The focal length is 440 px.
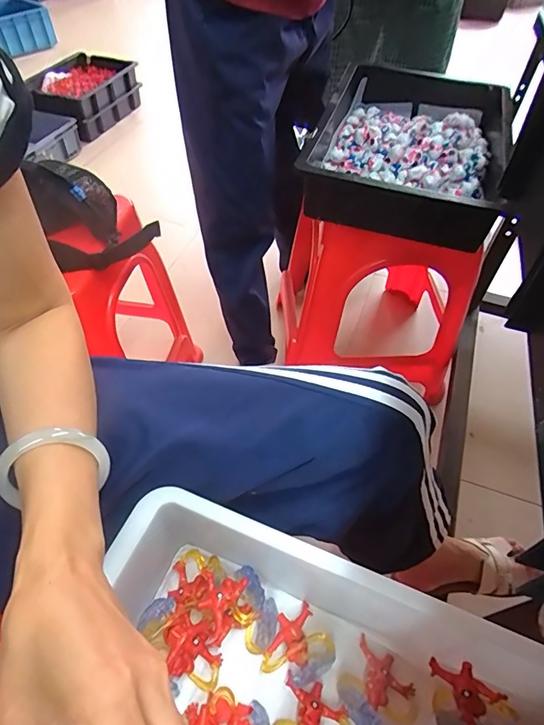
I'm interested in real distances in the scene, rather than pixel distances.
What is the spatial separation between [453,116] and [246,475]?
2.946ft

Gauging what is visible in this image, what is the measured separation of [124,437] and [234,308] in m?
0.63

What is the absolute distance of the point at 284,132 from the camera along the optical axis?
3.004ft

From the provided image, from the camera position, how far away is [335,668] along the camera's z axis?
34.9 cm

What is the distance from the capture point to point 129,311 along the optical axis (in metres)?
1.12

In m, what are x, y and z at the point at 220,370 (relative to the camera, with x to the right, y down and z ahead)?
(-0.043, 0.007, 0.370)

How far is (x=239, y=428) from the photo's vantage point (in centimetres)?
33.8

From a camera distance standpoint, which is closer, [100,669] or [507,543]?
[100,669]

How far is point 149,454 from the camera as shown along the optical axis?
33.0 cm

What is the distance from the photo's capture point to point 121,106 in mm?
2338

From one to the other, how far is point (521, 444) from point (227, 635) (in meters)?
0.90

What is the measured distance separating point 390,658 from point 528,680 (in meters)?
0.10

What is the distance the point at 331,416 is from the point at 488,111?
968 millimetres

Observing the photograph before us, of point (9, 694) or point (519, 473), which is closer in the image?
point (9, 694)

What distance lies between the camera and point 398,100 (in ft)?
3.34

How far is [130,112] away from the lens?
95.22 inches

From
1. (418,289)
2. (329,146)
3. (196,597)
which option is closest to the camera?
(196,597)

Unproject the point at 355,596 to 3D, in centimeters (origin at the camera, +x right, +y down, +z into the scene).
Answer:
(6.1, 16.9, 31.9)

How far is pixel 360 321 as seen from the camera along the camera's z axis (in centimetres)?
156.8

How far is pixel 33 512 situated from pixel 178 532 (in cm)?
14.7

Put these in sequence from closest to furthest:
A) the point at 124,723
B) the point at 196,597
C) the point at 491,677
the point at 124,723
the point at 491,677
the point at 196,597

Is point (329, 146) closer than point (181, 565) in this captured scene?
No

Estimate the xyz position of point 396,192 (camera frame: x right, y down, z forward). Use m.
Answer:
(0.179, -0.244, 0.634)
